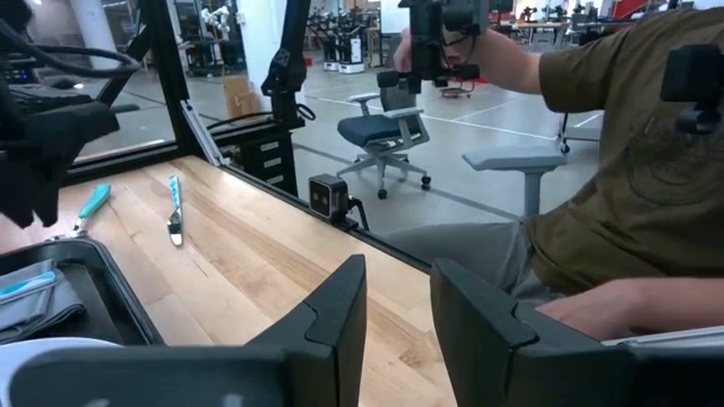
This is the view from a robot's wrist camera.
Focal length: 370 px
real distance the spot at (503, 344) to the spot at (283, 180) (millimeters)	834
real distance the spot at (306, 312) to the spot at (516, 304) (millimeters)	43
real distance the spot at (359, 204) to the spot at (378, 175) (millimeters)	1868
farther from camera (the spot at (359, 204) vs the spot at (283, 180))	spot at (283, 180)
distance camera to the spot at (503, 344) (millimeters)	61
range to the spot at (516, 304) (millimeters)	75
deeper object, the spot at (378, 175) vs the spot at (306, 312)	spot at (378, 175)
